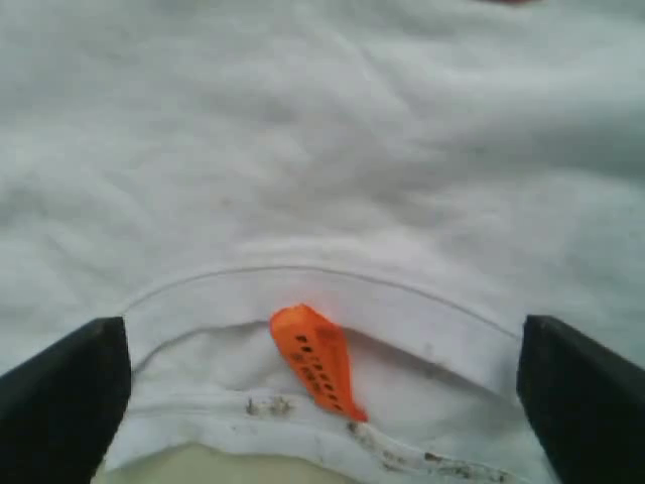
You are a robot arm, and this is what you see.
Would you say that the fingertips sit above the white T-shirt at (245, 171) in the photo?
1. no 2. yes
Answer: 1. no
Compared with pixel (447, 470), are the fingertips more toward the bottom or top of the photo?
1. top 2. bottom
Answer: 1. top
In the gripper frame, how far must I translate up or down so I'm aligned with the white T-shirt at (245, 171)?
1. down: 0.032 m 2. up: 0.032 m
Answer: 2. up: 0.032 m
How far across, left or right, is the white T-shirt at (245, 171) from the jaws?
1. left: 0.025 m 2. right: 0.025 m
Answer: 1. left: 0.025 m
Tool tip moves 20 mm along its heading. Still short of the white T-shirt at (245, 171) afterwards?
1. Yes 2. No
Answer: 1. Yes
